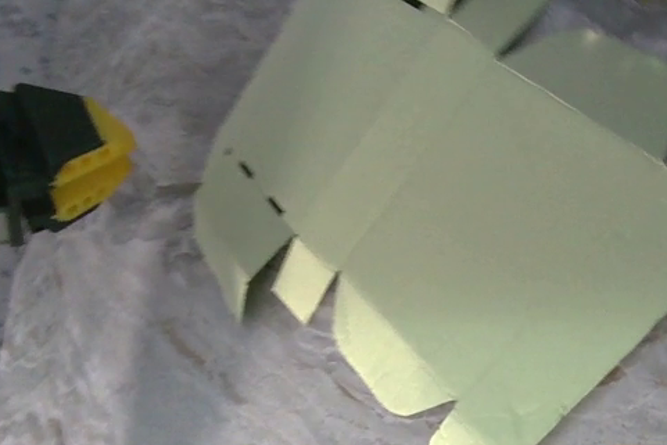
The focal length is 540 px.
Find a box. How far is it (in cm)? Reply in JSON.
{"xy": [480, 219], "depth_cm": 27.7}
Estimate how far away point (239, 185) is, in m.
0.384
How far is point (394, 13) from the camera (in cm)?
31.7
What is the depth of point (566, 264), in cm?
24.7
